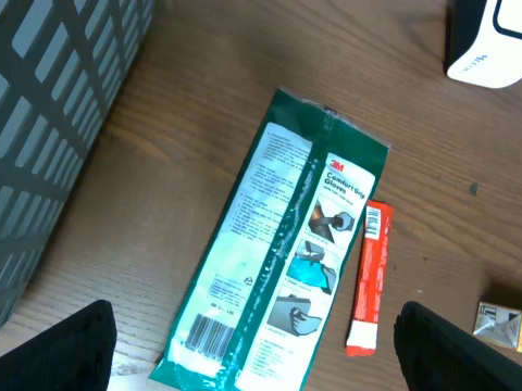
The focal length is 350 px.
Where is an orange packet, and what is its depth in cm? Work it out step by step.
Position in the image: (378, 211)
Edge pixels: (360, 356), (379, 202)
Apparent span = √((379 - 360)² + (356 - 202)²) = 155 px
Real span ≈ 15.8 cm
Depth = focal length · real span / apparent span = 350 · 15.8 / 155 = 35.7 cm
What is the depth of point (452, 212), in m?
0.398
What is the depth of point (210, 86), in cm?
35.8
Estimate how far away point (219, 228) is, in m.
0.335
